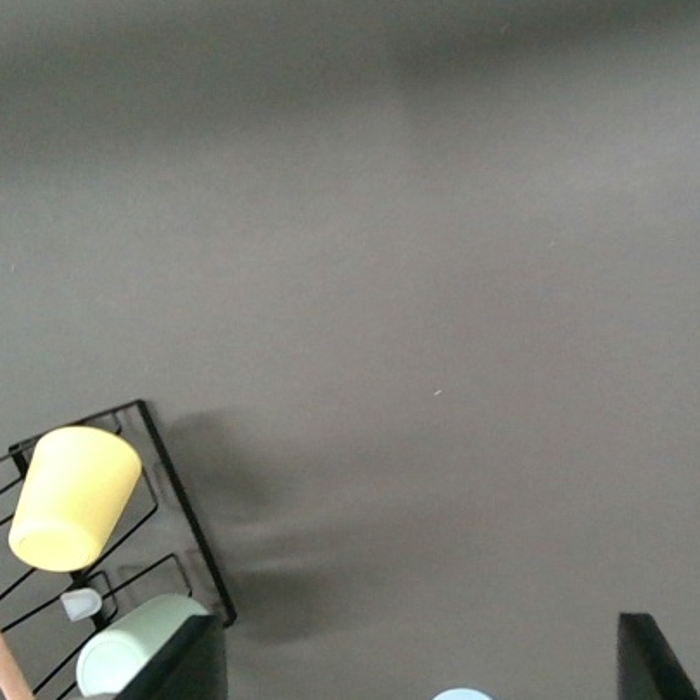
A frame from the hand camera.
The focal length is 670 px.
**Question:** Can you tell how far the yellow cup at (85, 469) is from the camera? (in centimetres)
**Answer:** 48.0

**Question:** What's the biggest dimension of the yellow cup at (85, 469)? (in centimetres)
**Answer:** 10.3

